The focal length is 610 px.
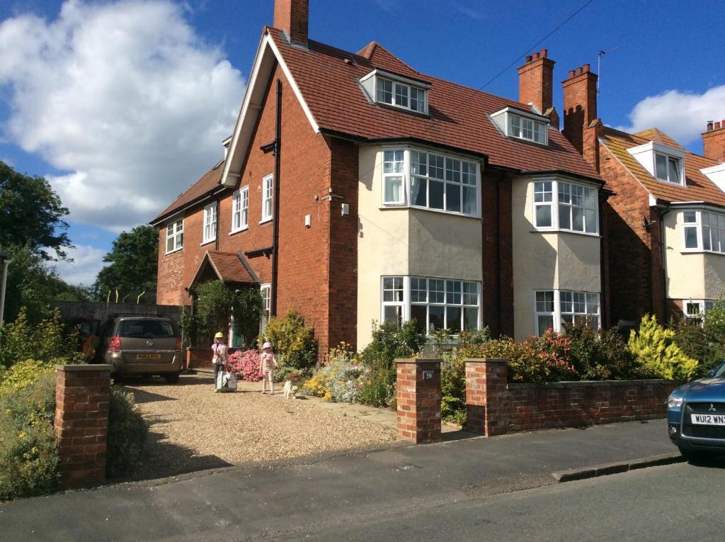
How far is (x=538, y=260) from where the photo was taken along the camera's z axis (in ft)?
58.9

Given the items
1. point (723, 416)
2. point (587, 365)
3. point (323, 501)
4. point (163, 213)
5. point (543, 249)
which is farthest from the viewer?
point (163, 213)

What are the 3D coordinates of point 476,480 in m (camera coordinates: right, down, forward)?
(1.33, 2.43, 7.12)

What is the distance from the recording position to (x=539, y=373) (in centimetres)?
1066

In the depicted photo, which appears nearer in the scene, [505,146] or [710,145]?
[505,146]

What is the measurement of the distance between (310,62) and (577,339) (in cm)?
1109

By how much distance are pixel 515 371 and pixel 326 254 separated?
6318 millimetres

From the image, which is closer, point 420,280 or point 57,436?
point 57,436

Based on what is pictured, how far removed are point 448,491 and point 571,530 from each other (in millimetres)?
1580

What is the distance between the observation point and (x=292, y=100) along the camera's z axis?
58.0ft

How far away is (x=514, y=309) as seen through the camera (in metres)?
18.0

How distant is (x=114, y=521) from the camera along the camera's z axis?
17.6 feet

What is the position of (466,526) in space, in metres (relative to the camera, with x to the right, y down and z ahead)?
(0.94, 2.29, 5.50)

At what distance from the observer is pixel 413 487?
676cm

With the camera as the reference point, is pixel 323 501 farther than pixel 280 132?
No

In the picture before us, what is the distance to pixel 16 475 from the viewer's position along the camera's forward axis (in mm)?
5762

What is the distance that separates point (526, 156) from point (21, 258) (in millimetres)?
16746

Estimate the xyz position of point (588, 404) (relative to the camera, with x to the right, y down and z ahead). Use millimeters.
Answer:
(4090, 2414, 11133)

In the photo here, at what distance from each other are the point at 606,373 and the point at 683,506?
18.6 feet

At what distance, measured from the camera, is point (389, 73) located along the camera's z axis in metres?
17.7

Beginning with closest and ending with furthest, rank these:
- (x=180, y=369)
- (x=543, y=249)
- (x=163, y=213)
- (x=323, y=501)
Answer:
(x=323, y=501) → (x=180, y=369) → (x=543, y=249) → (x=163, y=213)

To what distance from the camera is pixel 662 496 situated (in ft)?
21.6

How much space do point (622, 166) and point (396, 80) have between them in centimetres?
993
